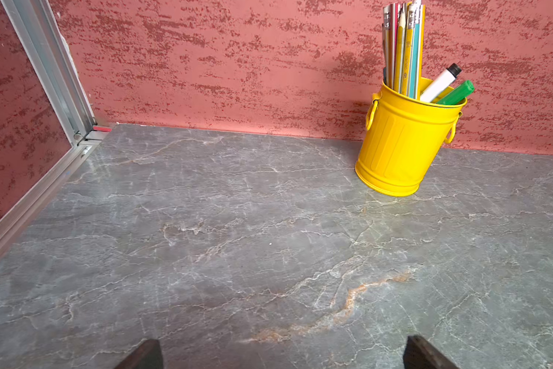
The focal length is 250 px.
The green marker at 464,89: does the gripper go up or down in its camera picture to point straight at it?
Up.
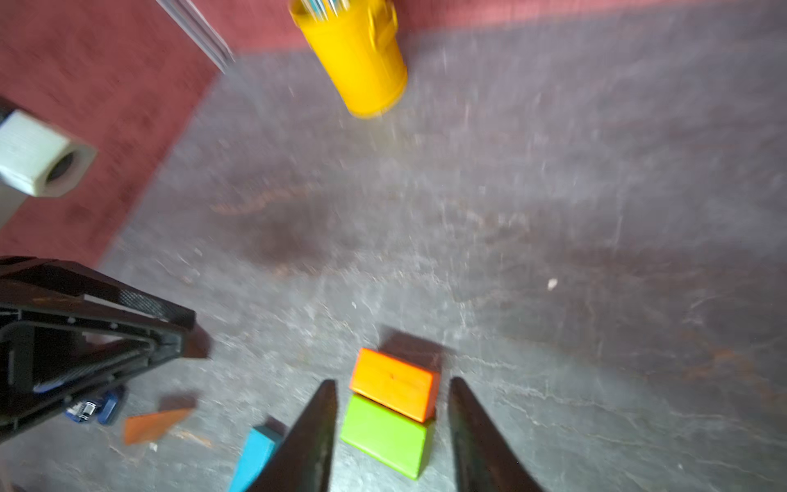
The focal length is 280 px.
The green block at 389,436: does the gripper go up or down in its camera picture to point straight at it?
Down.
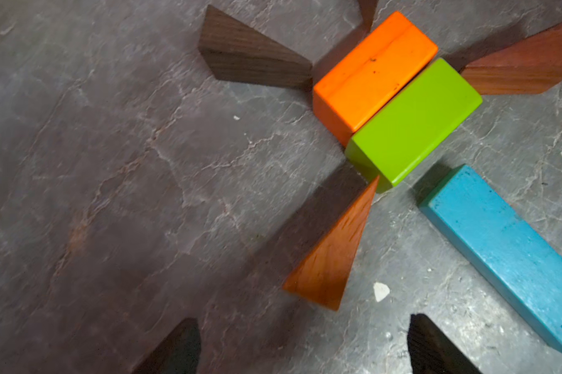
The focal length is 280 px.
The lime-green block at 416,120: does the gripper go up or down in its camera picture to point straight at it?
Up.
